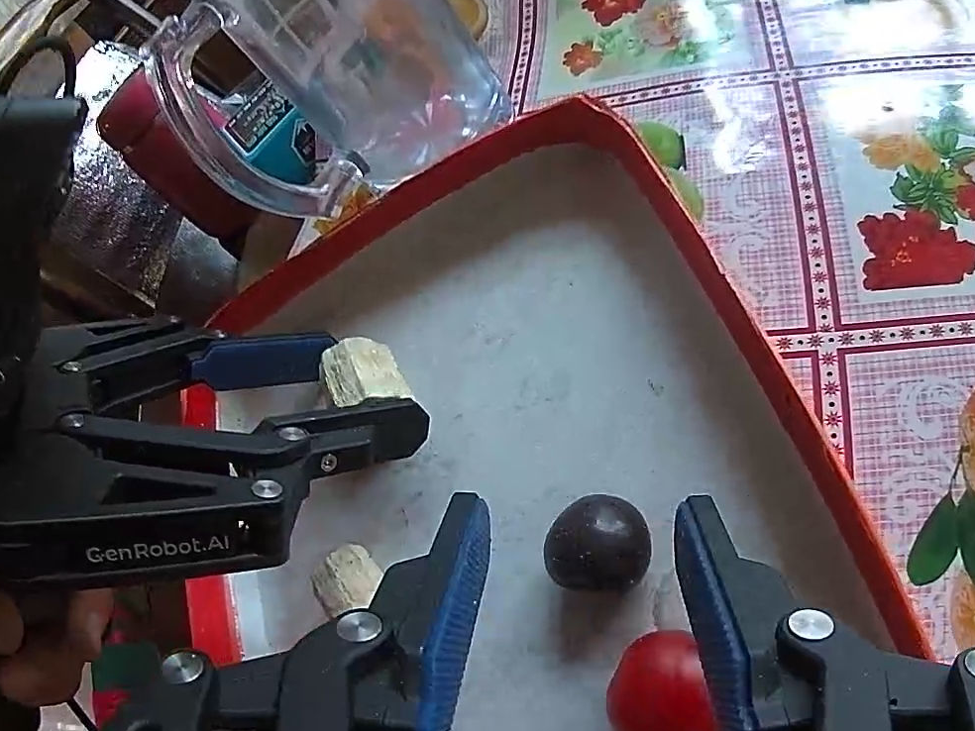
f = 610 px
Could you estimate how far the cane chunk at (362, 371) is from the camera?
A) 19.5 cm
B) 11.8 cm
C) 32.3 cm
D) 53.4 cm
A
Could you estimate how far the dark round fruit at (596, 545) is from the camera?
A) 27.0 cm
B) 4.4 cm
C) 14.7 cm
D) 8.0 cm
C
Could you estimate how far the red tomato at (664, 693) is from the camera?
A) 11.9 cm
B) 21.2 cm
A
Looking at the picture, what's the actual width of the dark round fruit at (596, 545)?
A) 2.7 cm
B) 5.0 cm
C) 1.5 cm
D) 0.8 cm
A
